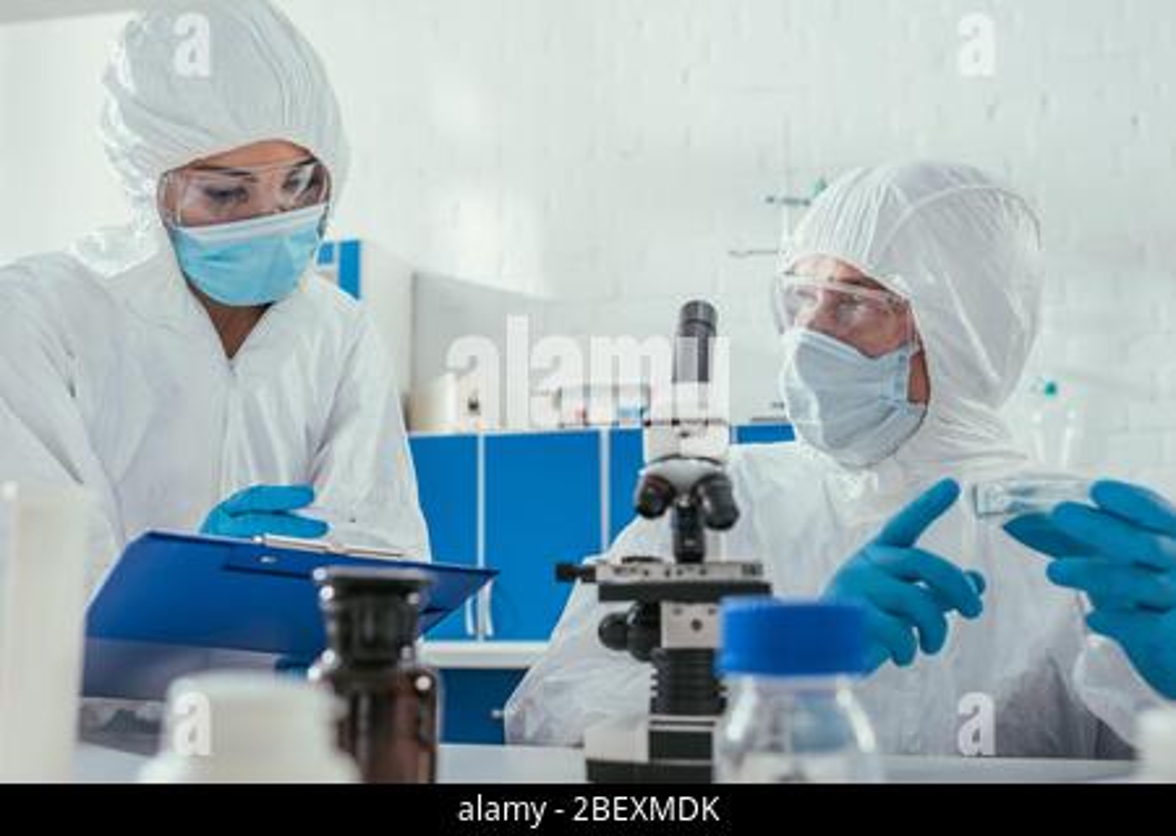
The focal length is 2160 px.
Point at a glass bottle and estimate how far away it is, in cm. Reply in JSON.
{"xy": [793, 696], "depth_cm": 108.6}
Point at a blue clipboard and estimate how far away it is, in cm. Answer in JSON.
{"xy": [226, 607], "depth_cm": 164.9}
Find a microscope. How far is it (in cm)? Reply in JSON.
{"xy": [678, 578], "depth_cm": 135.5}
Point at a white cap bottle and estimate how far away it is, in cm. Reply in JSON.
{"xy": [249, 732], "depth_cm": 100.3}
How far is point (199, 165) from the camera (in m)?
2.175
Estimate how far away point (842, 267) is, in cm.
218.1
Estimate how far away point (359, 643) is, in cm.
113.8
